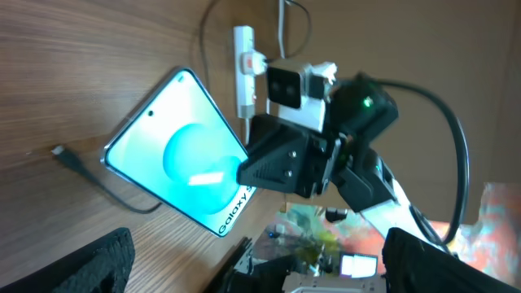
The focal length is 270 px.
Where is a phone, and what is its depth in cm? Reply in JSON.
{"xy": [176, 151], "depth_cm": 15.8}
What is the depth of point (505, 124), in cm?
78.2
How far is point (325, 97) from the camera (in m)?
0.250
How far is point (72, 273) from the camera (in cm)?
6.4
